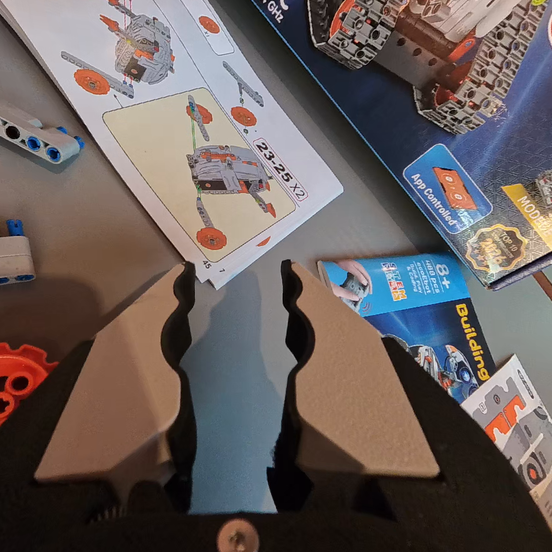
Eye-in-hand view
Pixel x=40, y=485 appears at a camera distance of 2in.
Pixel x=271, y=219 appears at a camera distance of 8in.
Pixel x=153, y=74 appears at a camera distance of 8in.
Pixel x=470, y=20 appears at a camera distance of 8in.
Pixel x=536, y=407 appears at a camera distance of 10in.
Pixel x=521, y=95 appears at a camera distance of 8in.
